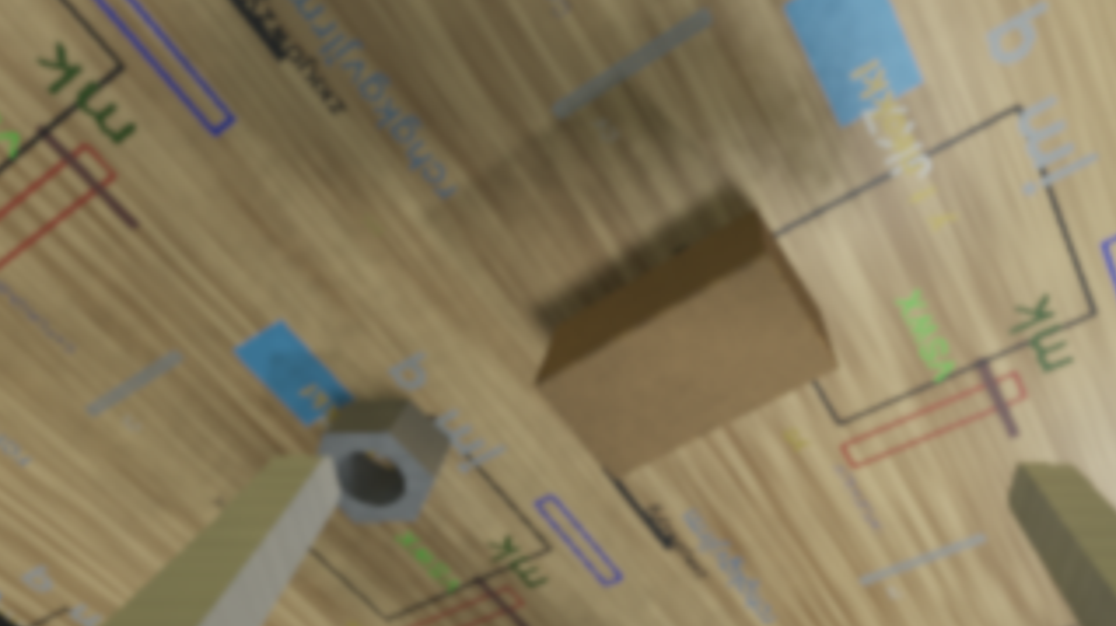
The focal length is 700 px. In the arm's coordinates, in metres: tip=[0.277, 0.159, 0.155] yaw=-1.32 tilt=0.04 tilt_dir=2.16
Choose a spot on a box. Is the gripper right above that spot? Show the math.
Box: pixel (687, 347)
Going straight down, the gripper lands at: (685, 244)
Error right in the image ≈ 0.001 m
Error up in the image ≈ -0.013 m
Image right, in the arm's axes = (cos(yaw), sin(yaw)) = (cos(-1.32), sin(-1.32)) = (0.248, -0.969)
Image up, in the arm's axes = (-sin(yaw), cos(yaw)) = (0.969, 0.248)
Move = error right × image right + error up × image up = 0.001 × (0.248, -0.969) + (-0.013) × (0.969, 0.248) = (-0.012, -0.004) m
Goal = tip + move = (0.277, 0.159) + (-0.012, -0.004) = (0.265, 0.155) m
Length of the move = √((-0.012)² + (-0.004)²) = 0.013 m
Lined up (within 0.02 m)? 0.013 < 0.02, so yes
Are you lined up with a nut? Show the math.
Nut: pixel (397, 438)
Going straight down, the gripper lands at: (685, 244)
Error right in the image ≈ -0.079 m
Error up in the image ≈ -0.053 m
Image right, in the arm's axes = (cos(yaw), sin(yaw)) = (cos(-1.32), sin(-1.32)) = (0.248, -0.969)
Image up, in the arm's axes = (-sin(yaw), cos(yaw)) = (0.969, 0.248)
Move = error right × image right + error up × image up = -0.079 × (0.248, -0.969) + (-0.053) × (0.969, 0.248) = (-0.071, 0.063) m
Goal = tip + move = (0.277, 0.159) + (-0.071, 0.063) = (0.206, 0.222) m
Length of the move = √((-0.071)² + 0.063²) = 0.095 m
Lined up (within 0.02 m)? 0.095 ≥ 0.02, so no
